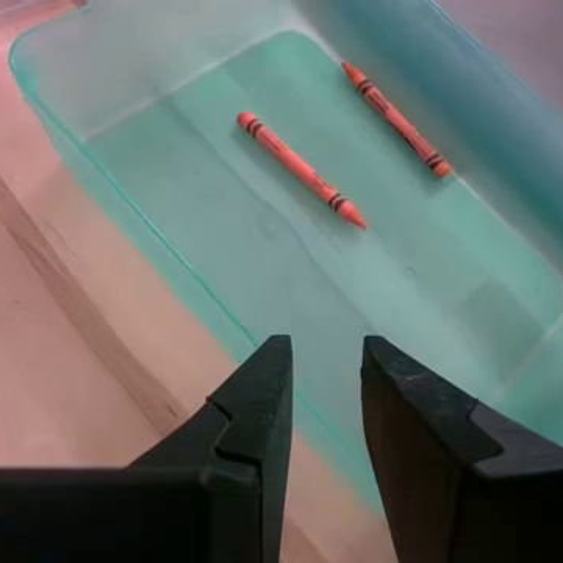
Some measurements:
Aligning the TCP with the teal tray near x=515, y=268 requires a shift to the right.
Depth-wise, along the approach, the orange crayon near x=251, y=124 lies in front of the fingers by 19 centimeters.
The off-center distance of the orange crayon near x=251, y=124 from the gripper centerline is 3 centimeters to the left.
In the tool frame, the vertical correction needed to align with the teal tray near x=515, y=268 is 4 centimeters down.
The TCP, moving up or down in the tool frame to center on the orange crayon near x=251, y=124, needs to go 4 centimeters up.
